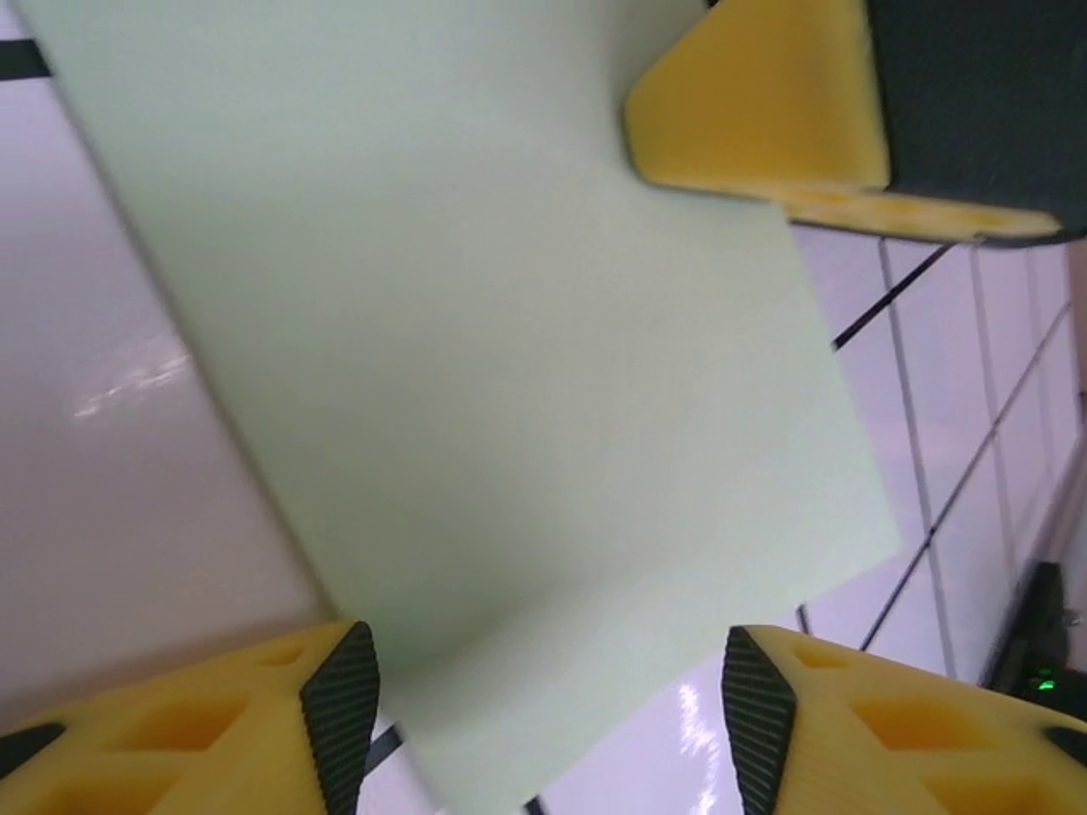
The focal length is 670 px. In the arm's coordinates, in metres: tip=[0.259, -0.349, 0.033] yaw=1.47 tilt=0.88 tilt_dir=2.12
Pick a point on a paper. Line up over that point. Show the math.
Paper: at (530, 386)
Spot straight below the gripper: (448, 620)
Offset right in the image ~ 0.017 m
Offset up in the image ~ 0.040 m
Image right, in the arm's axes = (cos(yaw), sin(yaw)) = (cos(1.47), sin(1.47)) = (0.101, 0.995)
Image up, in the arm's axes = (-sin(yaw), cos(yaw)) = (-0.995, 0.101)
Move = offset right * image right + offset up * image up = 0.017 * (0.101, 0.995) + 0.040 * (-0.995, 0.101) = (-0.038, 0.021) m
New position = tip + move = (0.259, -0.349) + (-0.038, 0.021) = (0.221, -0.328) m
Length of the move = sqrt((-0.038)**2 + 0.021**2) = 0.043 m
Lined up to begin with (within 0.02 m)? 0.043 >= 0.02, so no
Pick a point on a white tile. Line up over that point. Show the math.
White tile: at (938, 309)
Spot straight below the gripper: (448, 620)
Offset right in the image ~ 0.236 m
Offset up in the image ~ 0.080 m
Image right, in the arm's axes = (cos(yaw), sin(yaw)) = (cos(1.47), sin(1.47)) = (0.101, 0.995)
Image up, in the arm's axes = (-sin(yaw), cos(yaw)) = (-0.995, 0.101)
Move = offset right * image right + offset up * image up = 0.236 * (0.101, 0.995) + 0.080 * (-0.995, 0.101) = (-0.056, 0.243) m
New position = tip + move = (0.259, -0.349) + (-0.056, 0.243) = (0.203, -0.106) m
Length of the move = sqrt((-0.056)**2 + 0.243**2) = 0.249 m
Lined up to begin with (within 0.02 m)? 0.249 >= 0.02, so no
